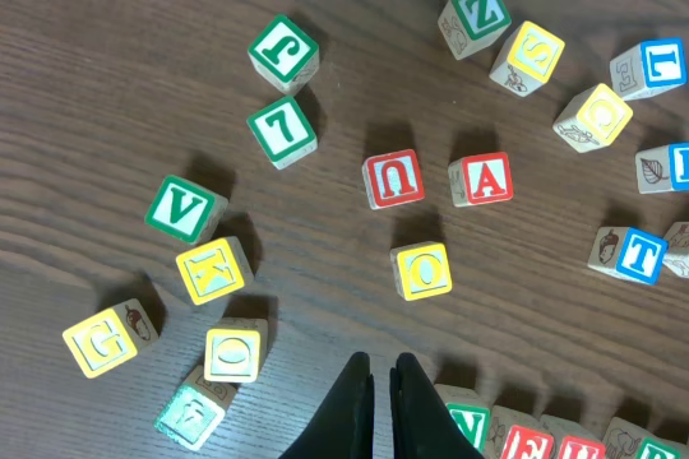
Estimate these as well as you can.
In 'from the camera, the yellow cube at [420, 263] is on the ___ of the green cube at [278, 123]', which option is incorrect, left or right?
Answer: left
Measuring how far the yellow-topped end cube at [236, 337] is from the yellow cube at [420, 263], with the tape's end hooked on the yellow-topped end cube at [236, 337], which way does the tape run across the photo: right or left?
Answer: right
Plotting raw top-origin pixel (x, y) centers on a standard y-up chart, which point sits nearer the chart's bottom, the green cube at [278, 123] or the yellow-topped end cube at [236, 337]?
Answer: the green cube
